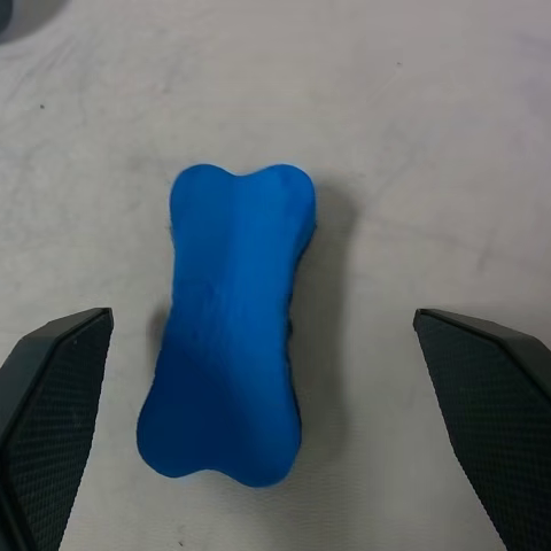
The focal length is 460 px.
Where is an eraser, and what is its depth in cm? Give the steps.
Position in the image: (231, 321)
Endpoints: (214, 469), (250, 173)
Size in the image = √((250 - 214)² + (469 - 173)²) = 298 px
Physical size ≈ 6.7 cm
Distance = focal length × physical size / size in the image = 460 × 6.7 / 298 = 10.3 cm
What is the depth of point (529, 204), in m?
0.113
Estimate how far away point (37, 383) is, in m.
0.065
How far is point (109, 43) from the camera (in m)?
0.138
